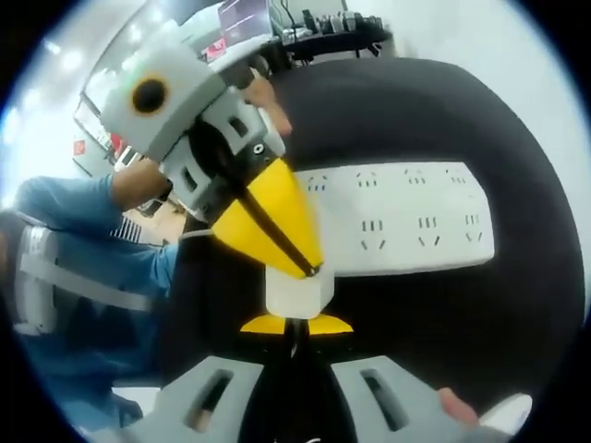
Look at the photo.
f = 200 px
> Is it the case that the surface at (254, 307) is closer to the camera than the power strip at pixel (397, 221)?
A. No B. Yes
A
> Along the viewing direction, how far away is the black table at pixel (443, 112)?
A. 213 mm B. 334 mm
A
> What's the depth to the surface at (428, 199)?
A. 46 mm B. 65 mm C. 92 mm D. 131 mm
D
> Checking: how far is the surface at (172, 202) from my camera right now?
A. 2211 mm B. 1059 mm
B
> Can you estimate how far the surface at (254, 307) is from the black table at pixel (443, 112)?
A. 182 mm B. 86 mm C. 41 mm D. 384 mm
D
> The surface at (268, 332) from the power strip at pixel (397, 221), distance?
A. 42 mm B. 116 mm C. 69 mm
B
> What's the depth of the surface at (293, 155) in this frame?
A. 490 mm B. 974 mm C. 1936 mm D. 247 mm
D
